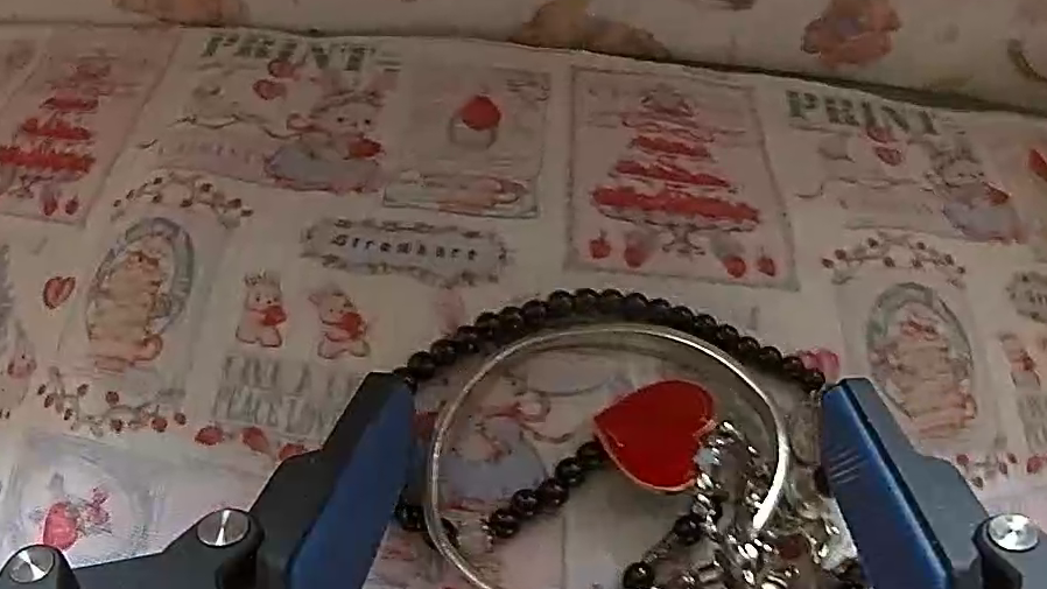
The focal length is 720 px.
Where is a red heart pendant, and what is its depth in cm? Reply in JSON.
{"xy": [651, 433], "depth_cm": 12.5}
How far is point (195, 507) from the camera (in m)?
0.105
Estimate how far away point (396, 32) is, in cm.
20.0
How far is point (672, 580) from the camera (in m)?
0.114
